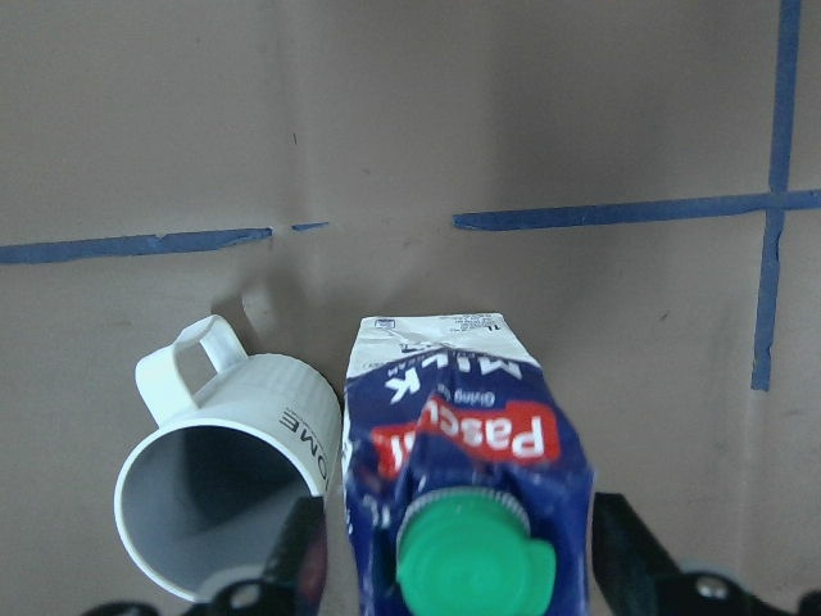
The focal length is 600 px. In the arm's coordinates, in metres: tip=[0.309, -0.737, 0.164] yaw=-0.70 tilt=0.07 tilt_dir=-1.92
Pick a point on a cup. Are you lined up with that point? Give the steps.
Cup: at (209, 487)
Going straight down, the gripper lands at: (457, 524)
Gap right in the picture ≈ -0.113 m
Gap up in the picture ≈ -0.051 m (as if seen from straight overhead; perspective puts the point's pixel above the landing spot)
Picture right, in the arm's axes = (cos(yaw), sin(yaw)) = (cos(-0.70), sin(-0.70)) = (0.765, -0.644)
Picture up, in the arm's axes = (-sin(yaw), cos(yaw)) = (0.644, 0.765)
Move = gap right × picture right + gap up × picture up = -0.113 × (0.765, -0.644) + (-0.051) × (0.644, 0.765) = (-0.119, 0.034) m
New position = tip + move = (0.309, -0.737) + (-0.119, 0.034) = (0.190, -0.703) m
Distance to move = √((-0.119)² + 0.034²) = 0.124 m
Lined up (within 0.02 m)? 0.124 ≥ 0.02, so no
